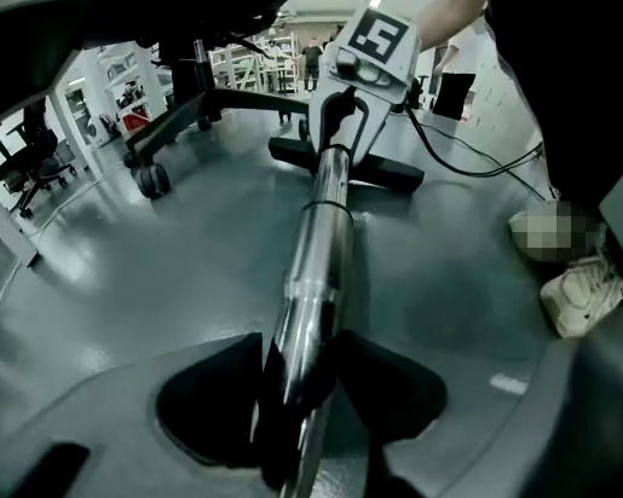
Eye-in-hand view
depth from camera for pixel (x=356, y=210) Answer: 240 mm
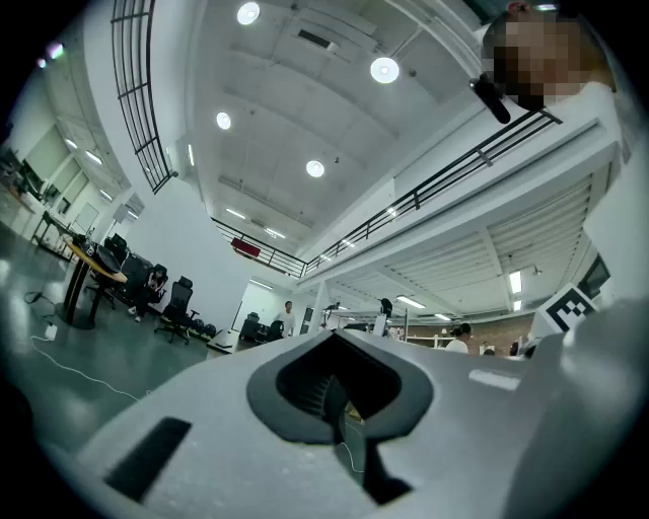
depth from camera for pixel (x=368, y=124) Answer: 3116 mm
